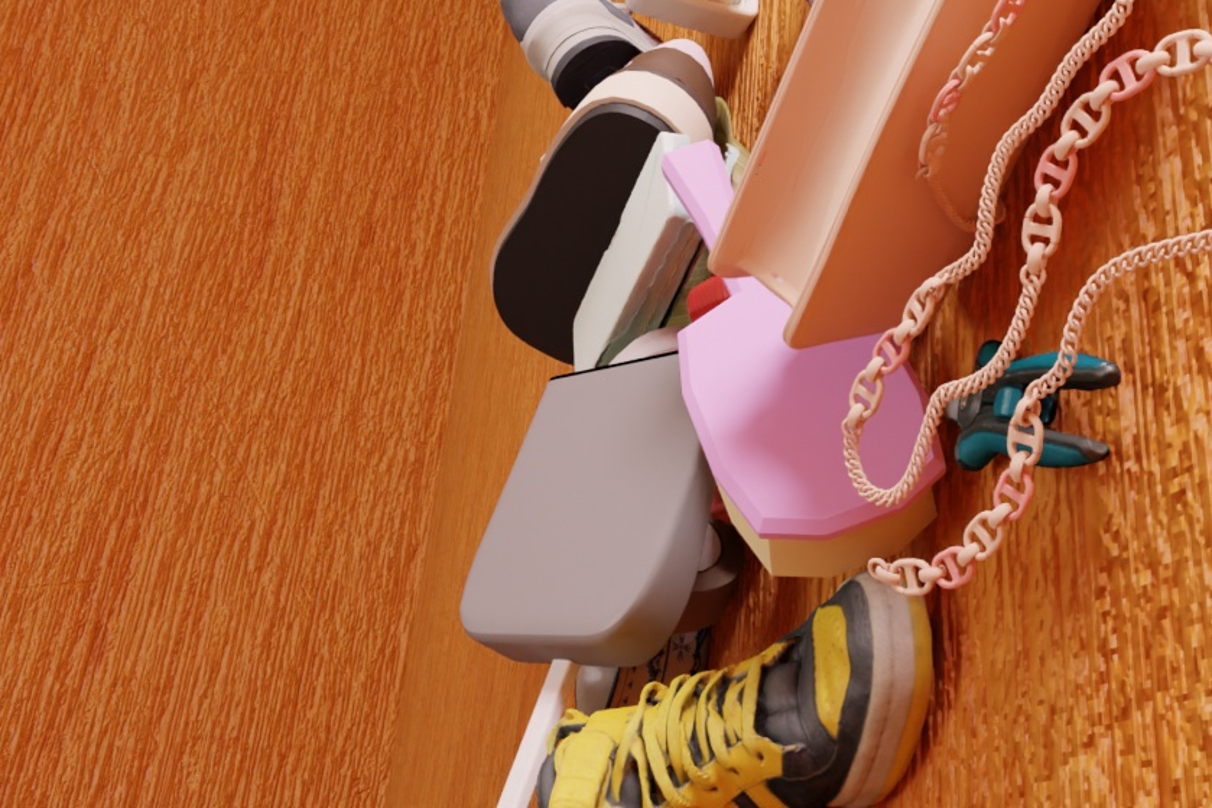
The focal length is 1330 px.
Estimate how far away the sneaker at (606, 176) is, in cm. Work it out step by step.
Opposite edges: (694, 42), (514, 334)
Actual span across the line of sight ≈ 23.7 cm
Apparent span = sqrt((694 - 514)^2 + (334 - 42)^2) = 343 px
Depth = focal length * actual span / apparent span = 1330 * 23.7 / 343 = 91.9 cm
